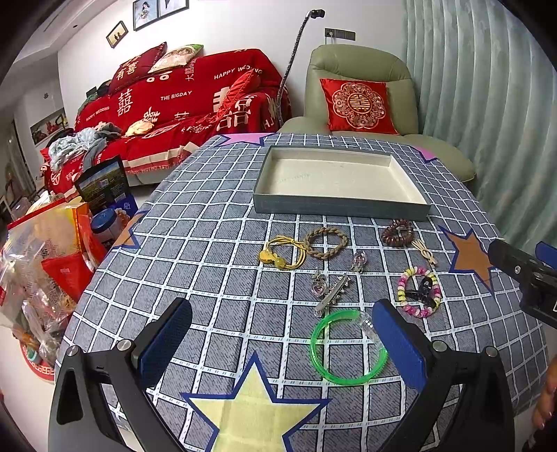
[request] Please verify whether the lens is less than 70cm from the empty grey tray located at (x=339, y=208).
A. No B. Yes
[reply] B
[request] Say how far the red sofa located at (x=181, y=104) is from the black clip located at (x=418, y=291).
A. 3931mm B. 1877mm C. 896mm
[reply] B
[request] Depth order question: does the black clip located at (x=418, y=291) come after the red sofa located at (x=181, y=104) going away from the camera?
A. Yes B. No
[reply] B
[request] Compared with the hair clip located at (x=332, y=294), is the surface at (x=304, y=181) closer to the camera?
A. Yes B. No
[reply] B
